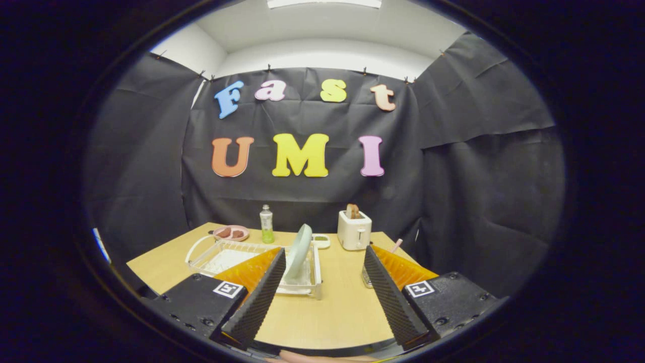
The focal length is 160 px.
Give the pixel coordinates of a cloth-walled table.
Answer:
[322, 307]

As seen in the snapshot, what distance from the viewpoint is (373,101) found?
1000mm

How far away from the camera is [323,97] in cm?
96.9

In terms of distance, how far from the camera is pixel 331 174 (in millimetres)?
1007

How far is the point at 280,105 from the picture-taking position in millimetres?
938

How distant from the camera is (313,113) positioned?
38.21 inches

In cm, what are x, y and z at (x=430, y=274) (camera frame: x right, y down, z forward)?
(7.0, 6.9, 7.6)

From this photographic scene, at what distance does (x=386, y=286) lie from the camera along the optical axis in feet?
0.261

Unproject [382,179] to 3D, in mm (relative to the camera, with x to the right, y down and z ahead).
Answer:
(362, -49, 1028)

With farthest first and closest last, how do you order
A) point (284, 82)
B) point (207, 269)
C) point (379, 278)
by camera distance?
point (284, 82) → point (207, 269) → point (379, 278)

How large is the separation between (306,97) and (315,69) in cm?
34.4

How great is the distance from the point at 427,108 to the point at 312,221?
119.7 cm

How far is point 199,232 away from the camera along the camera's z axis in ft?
2.154

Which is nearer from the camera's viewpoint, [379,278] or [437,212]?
[379,278]

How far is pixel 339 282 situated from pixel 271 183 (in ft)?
2.502

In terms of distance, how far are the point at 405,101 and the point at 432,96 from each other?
0.273 m

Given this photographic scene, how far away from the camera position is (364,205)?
3.367 feet

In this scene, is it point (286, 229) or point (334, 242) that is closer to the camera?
point (334, 242)
